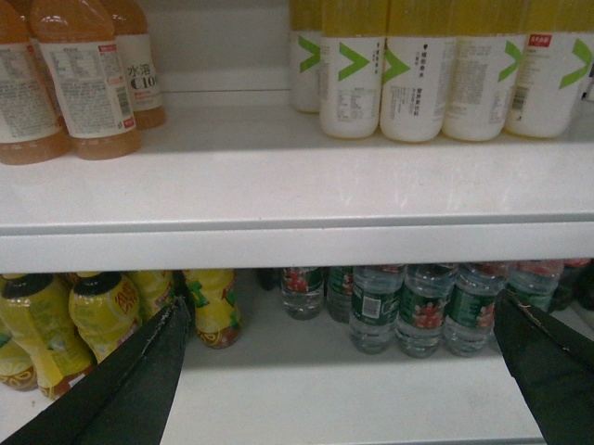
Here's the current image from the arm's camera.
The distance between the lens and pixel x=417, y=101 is 36.2cm.
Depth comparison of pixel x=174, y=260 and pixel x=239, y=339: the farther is pixel x=239, y=339.
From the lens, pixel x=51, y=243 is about 26.0cm away.
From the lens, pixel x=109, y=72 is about 35.0cm away.
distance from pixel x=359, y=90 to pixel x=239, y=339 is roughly 38.1cm
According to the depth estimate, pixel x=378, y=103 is 38.5cm from the camera.
